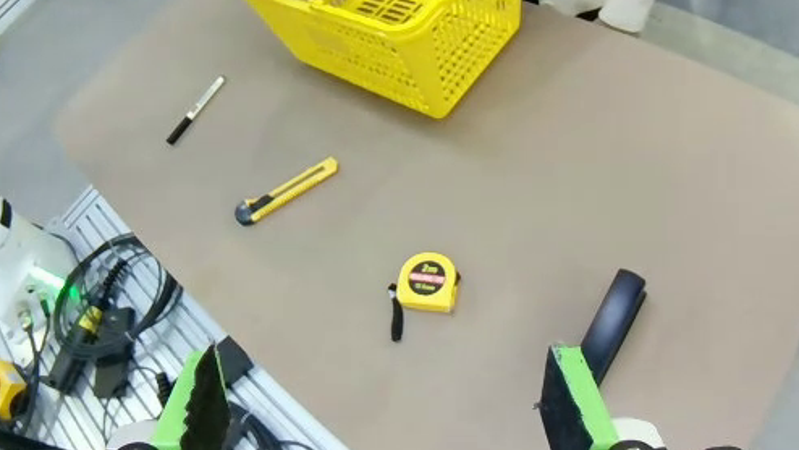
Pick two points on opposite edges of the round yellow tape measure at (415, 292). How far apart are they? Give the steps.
Actual size ≈ 7.4 cm
Opposite edges: (393, 305), (455, 270)
Apparent size = √((455 - 393)² + (305 - 270)²) = 71 px
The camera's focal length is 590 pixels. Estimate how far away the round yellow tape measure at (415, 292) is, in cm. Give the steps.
Depth = focal length · actual size / apparent size = 590 · 7.4 / 71 = 61.5 cm
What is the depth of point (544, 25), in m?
0.759
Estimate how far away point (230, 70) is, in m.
0.919
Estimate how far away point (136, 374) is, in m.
0.820
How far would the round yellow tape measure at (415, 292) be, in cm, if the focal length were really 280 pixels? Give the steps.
Depth = focal length · actual size / apparent size = 280 · 7.4 / 71 = 29.2 cm
